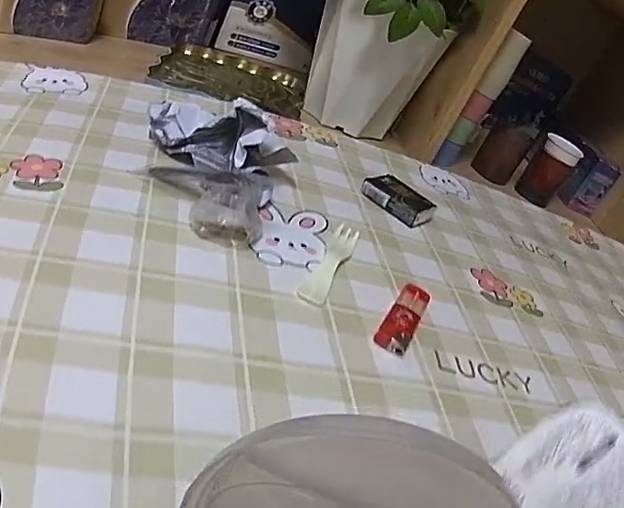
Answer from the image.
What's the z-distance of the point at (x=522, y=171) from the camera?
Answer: It's about 92.0 cm away.
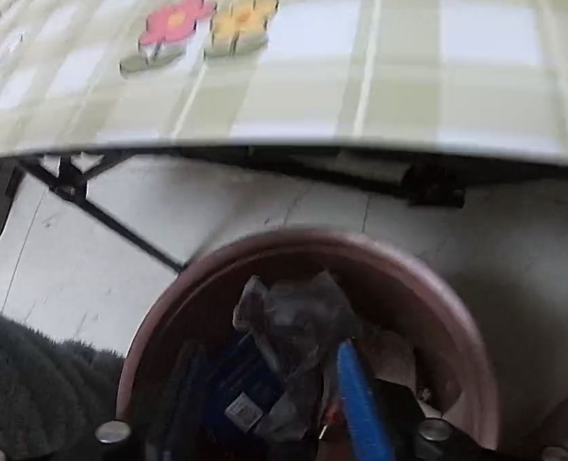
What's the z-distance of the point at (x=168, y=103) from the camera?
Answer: It's about 15.3 cm away.
